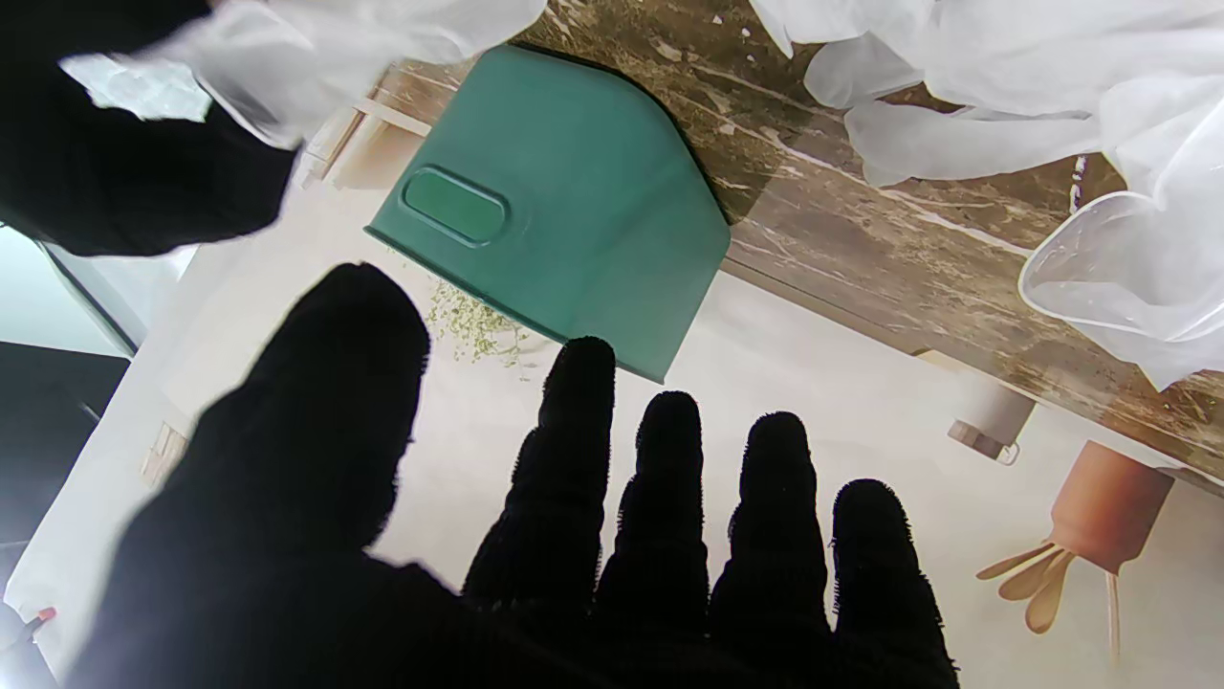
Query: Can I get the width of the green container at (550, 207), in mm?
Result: around 143 mm
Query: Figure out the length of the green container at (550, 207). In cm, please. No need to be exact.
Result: around 24 cm
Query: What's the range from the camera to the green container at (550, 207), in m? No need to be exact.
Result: around 0.28 m
